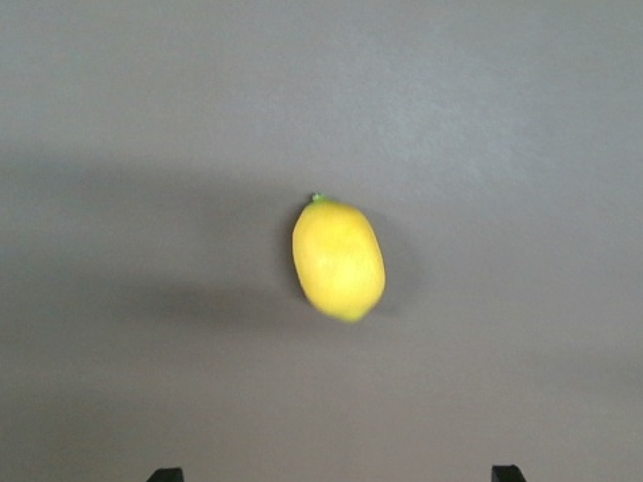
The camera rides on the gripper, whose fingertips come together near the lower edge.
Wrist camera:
Looking at the gripper, is the lemon off to its left or its right? -> left
Based on the hand-eye camera, up or down to aim at the lemon? -> up
What's the remaining forward stroke to the lemon? (in centimeters) -> 18.6 cm
